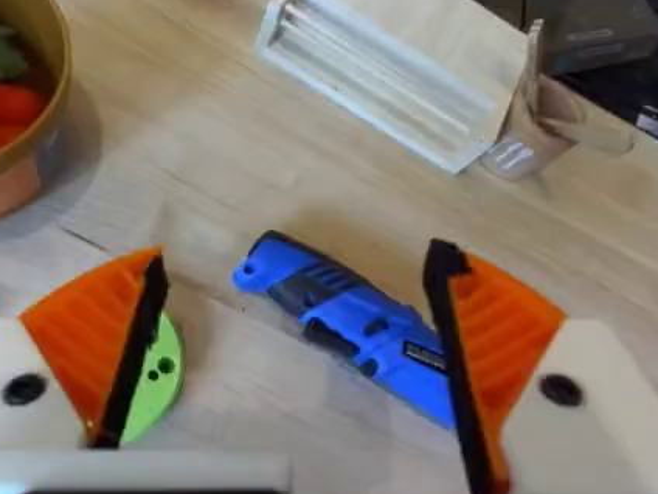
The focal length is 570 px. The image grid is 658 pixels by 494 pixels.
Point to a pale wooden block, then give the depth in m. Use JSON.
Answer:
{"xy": [388, 70], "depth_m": 0.422}

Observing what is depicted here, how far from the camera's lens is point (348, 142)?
1.405 feet

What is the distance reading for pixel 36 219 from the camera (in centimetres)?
33.3

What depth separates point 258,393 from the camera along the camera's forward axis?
1.131ft

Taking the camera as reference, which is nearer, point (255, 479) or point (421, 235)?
point (255, 479)

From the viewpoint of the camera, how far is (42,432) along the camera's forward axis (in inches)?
4.07

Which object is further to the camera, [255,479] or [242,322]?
[242,322]

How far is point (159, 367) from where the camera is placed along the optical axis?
312 mm

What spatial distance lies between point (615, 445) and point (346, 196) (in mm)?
314

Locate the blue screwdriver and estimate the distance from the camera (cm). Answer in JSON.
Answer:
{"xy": [343, 319], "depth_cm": 33.5}

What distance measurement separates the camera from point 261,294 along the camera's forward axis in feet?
1.200

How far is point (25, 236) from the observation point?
32.7 centimetres

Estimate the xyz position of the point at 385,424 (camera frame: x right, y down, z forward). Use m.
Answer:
(0.035, 0.113, 0.366)

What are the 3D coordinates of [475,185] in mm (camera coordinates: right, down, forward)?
(113, -48, 454)

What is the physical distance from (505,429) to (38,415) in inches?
3.57

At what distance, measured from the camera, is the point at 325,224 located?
399mm

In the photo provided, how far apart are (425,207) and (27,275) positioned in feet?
0.908

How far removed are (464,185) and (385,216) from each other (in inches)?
3.01

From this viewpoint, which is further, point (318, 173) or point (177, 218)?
point (318, 173)
